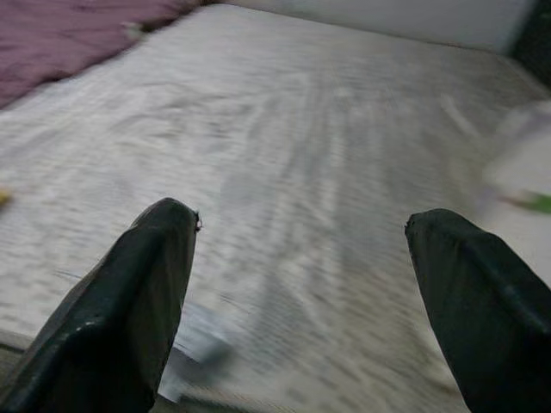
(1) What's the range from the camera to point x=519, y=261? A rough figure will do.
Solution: 3 in
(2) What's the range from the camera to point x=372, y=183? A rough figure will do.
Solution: 20 in
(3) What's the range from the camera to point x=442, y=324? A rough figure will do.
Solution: 3 in
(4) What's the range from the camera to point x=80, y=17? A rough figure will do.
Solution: 34 in
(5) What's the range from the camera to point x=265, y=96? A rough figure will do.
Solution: 28 in
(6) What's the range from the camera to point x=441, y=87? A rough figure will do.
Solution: 35 in
